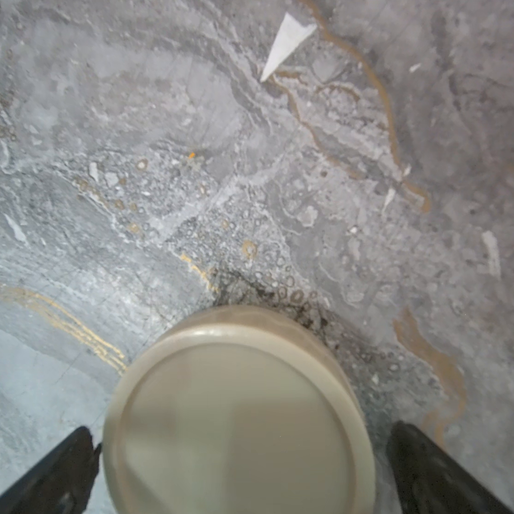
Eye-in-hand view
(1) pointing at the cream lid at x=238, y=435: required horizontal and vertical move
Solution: left 3mm / up 14mm
